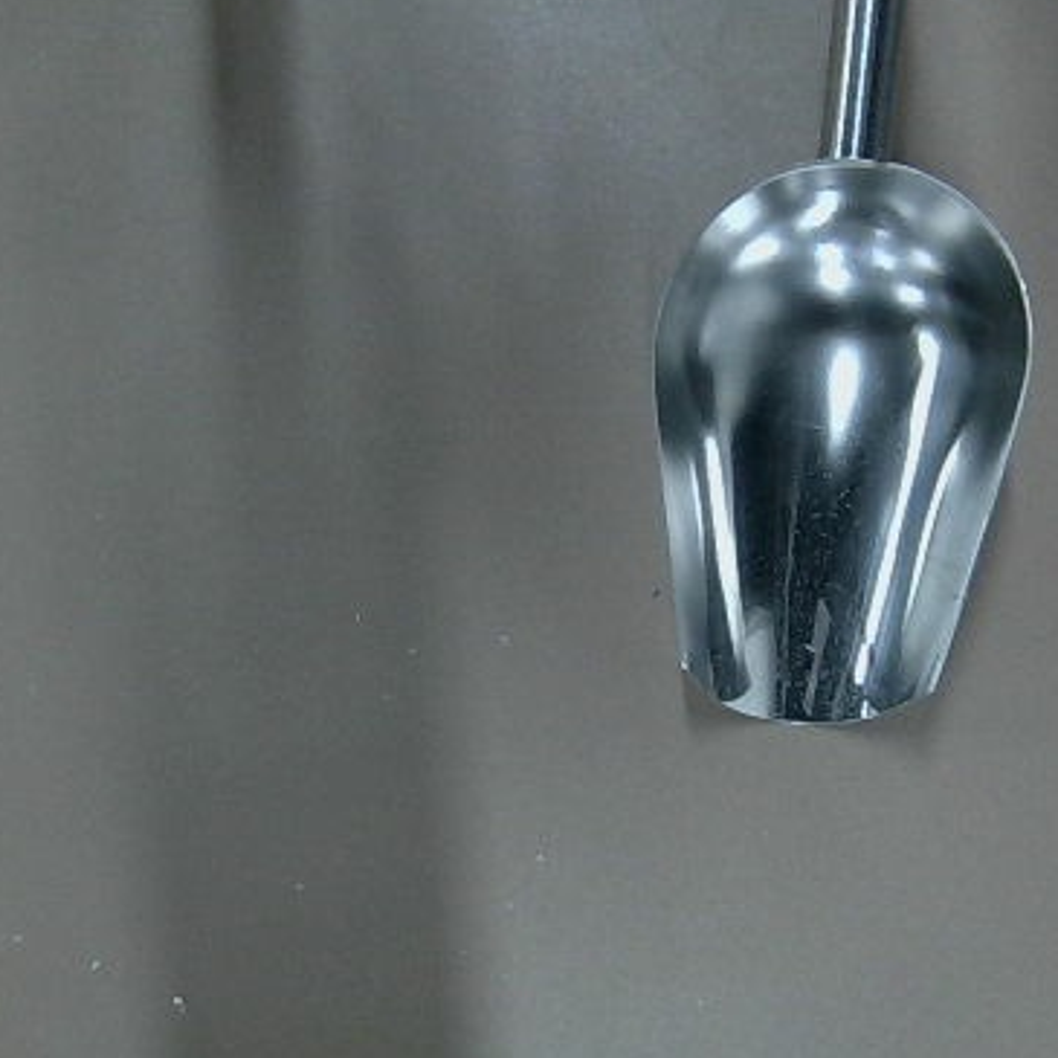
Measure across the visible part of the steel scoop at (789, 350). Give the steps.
Real size ~ 9.5 cm
Edge pixels: (653, 350), (1030, 350)
Size in the image = 1030 - 653 = 377 px
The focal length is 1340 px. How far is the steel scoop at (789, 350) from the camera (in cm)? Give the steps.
Distance from the camera = focal length * real size / size in the image = 1340 * 9.5 / 377 = 33.8 cm
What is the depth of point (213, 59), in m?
0.39
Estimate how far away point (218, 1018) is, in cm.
38.8
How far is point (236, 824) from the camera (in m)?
0.39
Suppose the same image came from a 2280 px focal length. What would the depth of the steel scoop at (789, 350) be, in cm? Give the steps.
Distance from the camera = focal length * real size / size in the image = 2280 * 9.5 / 377 = 57.5 cm
